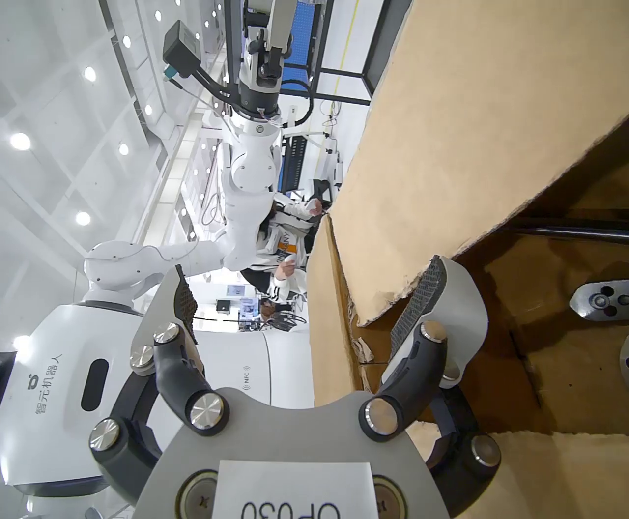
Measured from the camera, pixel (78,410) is 30 cm away.
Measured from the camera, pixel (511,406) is 16 cm away.
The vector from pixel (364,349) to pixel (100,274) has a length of 52 cm.
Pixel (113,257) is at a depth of 48 cm.
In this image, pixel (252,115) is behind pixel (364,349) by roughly 15 cm.
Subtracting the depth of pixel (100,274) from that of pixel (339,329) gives -27 cm.
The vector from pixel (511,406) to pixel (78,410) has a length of 50 cm.
